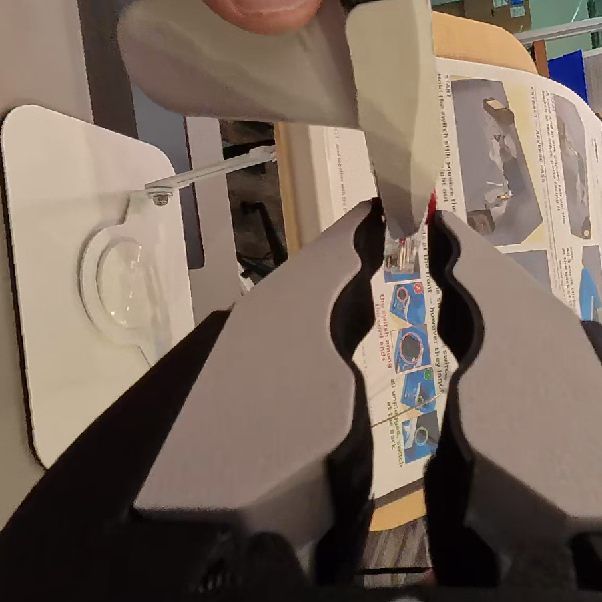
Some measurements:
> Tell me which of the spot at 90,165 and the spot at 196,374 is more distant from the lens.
The spot at 90,165.
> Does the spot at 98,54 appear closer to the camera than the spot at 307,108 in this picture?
No.
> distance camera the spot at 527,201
Around 39.0 centimeters.
